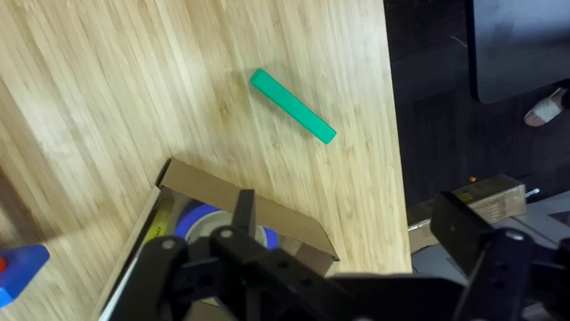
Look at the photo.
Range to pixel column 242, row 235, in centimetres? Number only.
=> 11.5
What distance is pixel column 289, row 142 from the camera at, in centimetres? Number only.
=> 32.7
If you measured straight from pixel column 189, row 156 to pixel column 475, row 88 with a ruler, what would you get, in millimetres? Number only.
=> 390
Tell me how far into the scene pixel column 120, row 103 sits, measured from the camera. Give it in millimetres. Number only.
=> 288
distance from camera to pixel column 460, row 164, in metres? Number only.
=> 1.372
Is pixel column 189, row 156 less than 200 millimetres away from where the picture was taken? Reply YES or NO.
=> NO.
